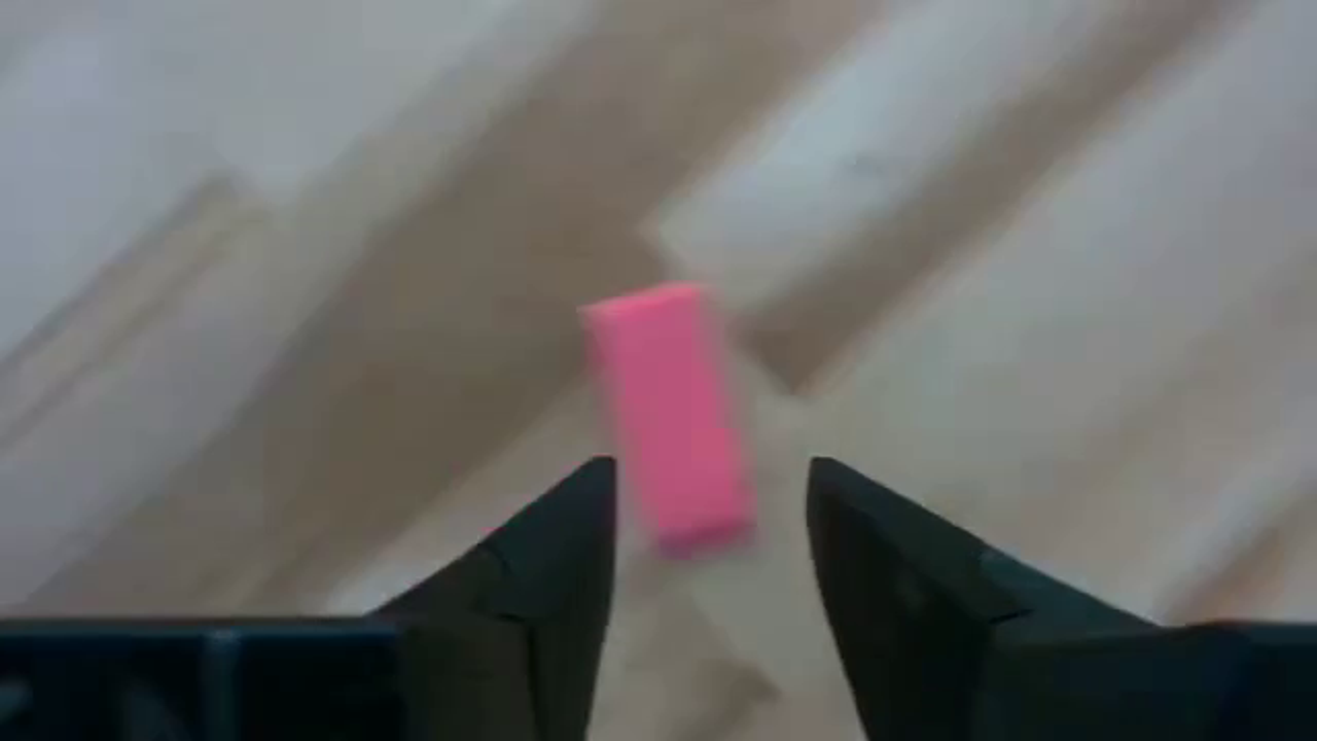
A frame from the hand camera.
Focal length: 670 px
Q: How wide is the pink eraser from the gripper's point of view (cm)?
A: 2.3
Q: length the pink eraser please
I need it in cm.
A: 5.2
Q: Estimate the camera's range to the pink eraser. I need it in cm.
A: 12.2
